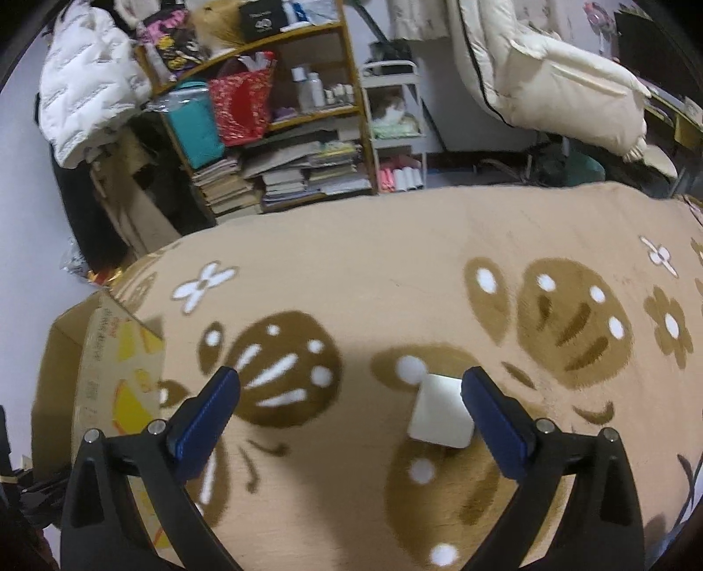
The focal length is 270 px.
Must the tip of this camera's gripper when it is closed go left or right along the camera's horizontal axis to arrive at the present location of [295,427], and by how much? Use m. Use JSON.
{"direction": "left", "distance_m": 0.047}

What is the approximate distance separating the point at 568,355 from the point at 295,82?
3.402ft

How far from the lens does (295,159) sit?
0.91 m

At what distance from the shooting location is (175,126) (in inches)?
24.97

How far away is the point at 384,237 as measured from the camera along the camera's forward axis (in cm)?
32.0

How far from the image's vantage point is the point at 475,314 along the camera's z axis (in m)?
0.23

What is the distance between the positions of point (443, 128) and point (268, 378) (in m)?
1.28

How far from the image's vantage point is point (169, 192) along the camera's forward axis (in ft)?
2.93

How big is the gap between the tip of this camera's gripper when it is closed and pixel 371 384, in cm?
9.4

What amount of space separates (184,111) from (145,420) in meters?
0.89

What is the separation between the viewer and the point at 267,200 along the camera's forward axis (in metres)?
1.00

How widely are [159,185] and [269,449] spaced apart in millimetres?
1114

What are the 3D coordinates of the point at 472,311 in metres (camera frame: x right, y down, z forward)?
(0.112, 0.019, 0.235)

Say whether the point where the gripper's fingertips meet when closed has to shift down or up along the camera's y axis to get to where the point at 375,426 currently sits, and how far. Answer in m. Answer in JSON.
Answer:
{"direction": "down", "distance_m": 0.068}

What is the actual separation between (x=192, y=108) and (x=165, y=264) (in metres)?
0.61

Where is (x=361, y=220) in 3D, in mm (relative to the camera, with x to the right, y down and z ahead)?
(13, -94, 350)

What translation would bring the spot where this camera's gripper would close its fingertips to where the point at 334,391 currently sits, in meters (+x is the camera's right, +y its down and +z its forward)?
(-0.015, 0.046, 0.083)

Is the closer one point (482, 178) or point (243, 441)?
point (243, 441)

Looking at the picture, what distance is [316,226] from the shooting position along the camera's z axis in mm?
358

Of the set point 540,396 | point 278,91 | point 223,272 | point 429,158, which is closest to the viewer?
point 540,396

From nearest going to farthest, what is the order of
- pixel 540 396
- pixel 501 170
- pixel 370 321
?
pixel 540 396
pixel 370 321
pixel 501 170

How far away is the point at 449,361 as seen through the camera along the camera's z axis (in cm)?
21.1

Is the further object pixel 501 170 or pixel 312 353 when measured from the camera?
pixel 501 170

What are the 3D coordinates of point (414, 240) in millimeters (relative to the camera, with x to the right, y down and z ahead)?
(74, -60, 309)

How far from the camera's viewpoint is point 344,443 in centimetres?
18.6

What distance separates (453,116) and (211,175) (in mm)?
1074
